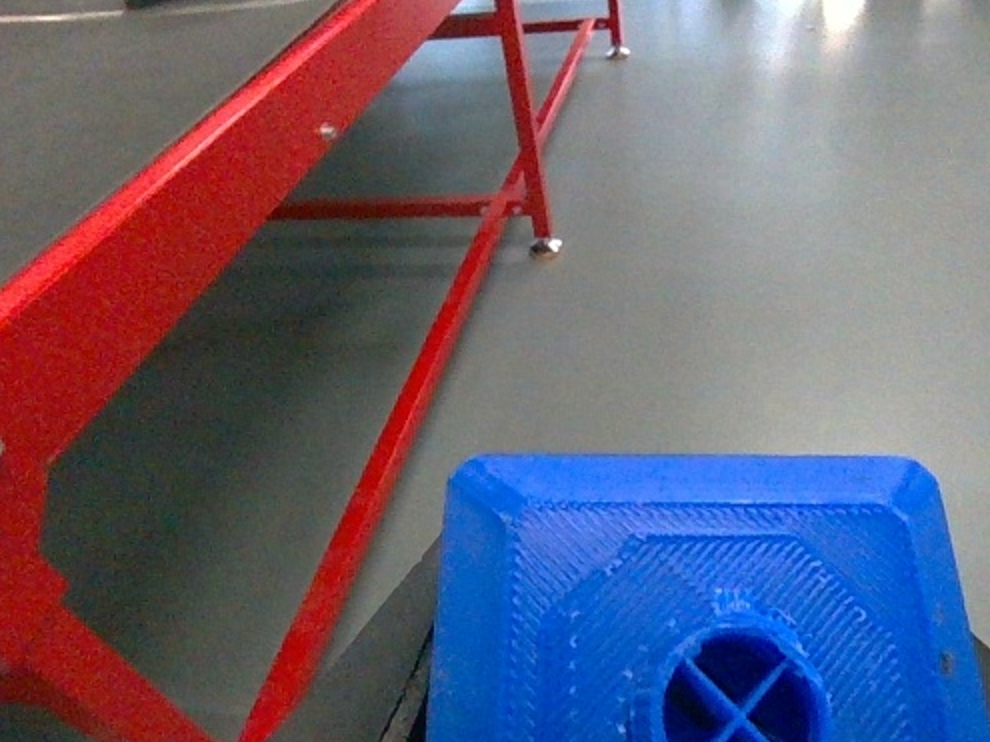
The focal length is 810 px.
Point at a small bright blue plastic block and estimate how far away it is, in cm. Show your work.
Position in the image: (709, 639)
Opposite edges: (437, 638), (969, 638)
Size in the image = 969 - 437 = 532 px
True size ≈ 4.4 cm
Depth = focal length × true size / size in the image = 810 × 4.4 / 532 = 6.7 cm
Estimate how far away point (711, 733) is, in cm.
6.5
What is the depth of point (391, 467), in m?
1.309
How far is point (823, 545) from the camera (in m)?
0.067
